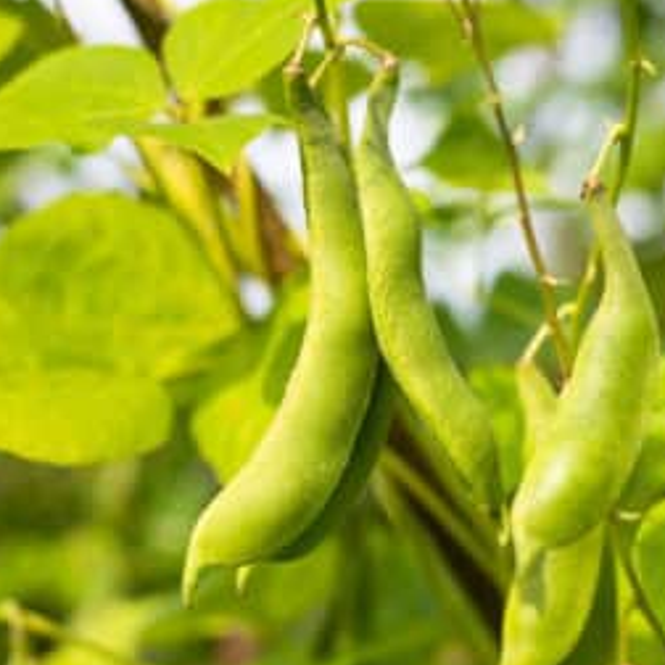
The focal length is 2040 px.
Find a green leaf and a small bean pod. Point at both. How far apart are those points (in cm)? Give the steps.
Green leaf: pixel (51, 339), depth ≈ 44.5 cm
Small bean pod: pixel (315, 376), depth ≈ 37.0 cm
Difference in the image plane ≈ 6.0 cm
Depth difference = 44.5 − 37.0 = 7.5 cm
Total distance = √(difference in the image plane² + depth difference²) = √(6.0² + 7.5²) = 9.6 cm
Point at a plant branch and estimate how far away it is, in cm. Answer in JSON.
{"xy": [114, 655], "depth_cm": 47.1}
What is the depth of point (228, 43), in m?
0.393
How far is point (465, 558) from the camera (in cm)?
44.7
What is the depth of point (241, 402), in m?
0.436
